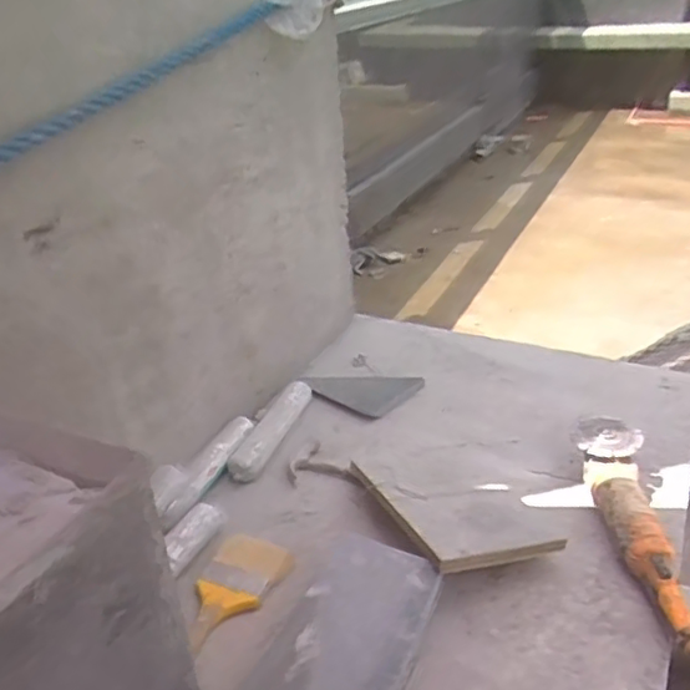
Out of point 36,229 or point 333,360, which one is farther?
point 333,360

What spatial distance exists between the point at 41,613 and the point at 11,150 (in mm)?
508

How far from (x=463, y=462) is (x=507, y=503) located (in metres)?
0.122

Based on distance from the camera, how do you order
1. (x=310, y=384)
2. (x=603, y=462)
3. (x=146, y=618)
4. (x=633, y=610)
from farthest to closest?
(x=310, y=384) → (x=603, y=462) → (x=633, y=610) → (x=146, y=618)

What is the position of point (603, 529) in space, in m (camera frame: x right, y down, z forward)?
(0.384, 0.275, 1.065)

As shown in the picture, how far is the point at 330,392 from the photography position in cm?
142.9

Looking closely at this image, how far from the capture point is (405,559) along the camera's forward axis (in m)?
0.931

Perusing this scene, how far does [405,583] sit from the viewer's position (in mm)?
903

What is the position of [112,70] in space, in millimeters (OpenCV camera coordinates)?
(-286, -338, 883)

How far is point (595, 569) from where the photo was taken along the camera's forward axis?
3.294ft

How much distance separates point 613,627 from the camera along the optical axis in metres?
0.926

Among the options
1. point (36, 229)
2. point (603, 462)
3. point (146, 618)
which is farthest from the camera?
point (603, 462)

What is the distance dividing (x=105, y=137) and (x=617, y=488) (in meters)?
0.862

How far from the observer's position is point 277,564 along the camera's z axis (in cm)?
102.8

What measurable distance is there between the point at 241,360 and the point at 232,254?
7.56 inches

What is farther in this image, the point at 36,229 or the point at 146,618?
the point at 36,229

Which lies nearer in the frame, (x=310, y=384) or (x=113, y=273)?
(x=113, y=273)

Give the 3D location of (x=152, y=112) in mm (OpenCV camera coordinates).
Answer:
(-276, -333, 1027)

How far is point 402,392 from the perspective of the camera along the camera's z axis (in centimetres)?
140.1

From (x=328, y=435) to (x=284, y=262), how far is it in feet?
1.153

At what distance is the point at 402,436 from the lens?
1276 mm

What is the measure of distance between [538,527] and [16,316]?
2.444 feet

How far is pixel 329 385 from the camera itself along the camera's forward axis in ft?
4.775
